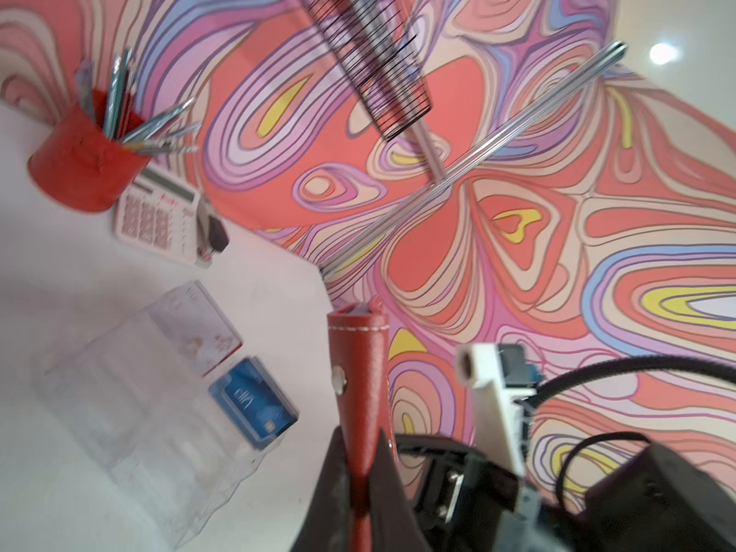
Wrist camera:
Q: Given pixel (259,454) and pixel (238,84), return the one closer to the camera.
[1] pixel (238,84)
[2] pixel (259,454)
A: 2
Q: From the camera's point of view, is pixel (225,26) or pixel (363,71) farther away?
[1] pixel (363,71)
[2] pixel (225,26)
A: 1
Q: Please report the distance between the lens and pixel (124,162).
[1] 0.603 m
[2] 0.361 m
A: 2
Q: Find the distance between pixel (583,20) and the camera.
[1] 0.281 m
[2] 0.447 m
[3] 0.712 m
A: 3
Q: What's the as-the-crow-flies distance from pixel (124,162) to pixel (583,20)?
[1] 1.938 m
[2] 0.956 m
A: 2
